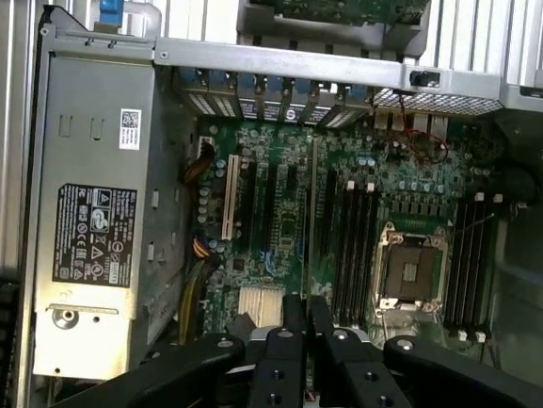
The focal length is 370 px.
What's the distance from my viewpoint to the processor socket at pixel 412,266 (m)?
0.398
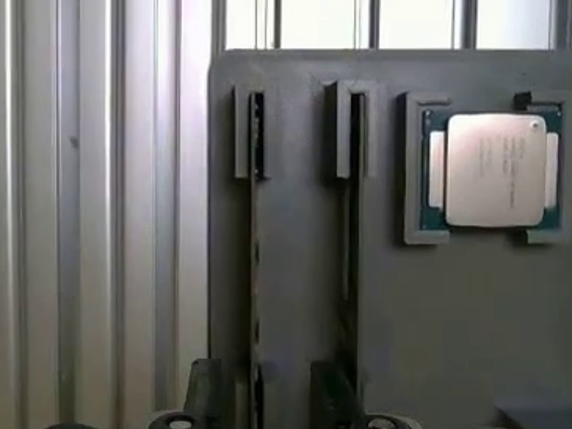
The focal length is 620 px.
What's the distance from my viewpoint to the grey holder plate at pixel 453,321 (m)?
0.257
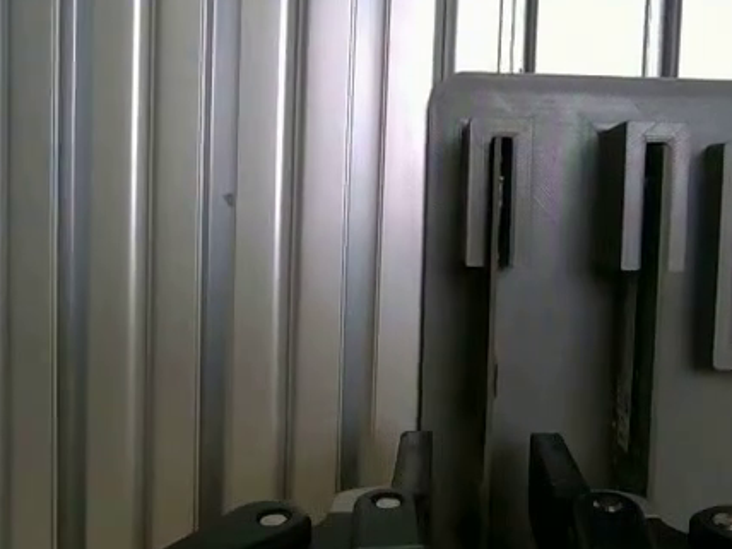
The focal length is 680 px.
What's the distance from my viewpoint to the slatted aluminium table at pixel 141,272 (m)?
0.194
